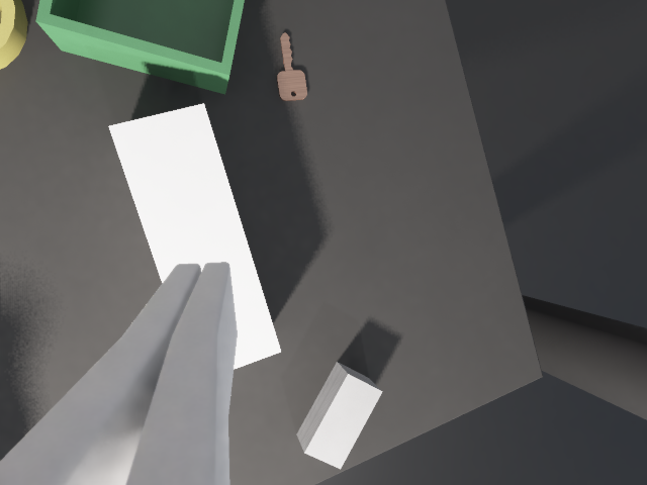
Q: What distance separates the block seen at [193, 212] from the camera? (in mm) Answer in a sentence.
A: Measured from the camera, the block seen at [193, 212] is 280 millimetres away.
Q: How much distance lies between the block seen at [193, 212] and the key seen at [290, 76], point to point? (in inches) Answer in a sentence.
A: The 3D distance between the block seen at [193, 212] and the key seen at [290, 76] comes to 5.1 inches.
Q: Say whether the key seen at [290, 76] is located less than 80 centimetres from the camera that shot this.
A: yep
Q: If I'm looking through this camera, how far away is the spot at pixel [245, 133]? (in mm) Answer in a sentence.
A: From the viewpoint of this photo, the spot at pixel [245, 133] is 337 millimetres away.
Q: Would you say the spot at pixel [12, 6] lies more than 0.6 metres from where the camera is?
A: nope
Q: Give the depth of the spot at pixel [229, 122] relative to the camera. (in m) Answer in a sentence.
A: The spot at pixel [229, 122] has a depth from the camera of 0.334 metres.
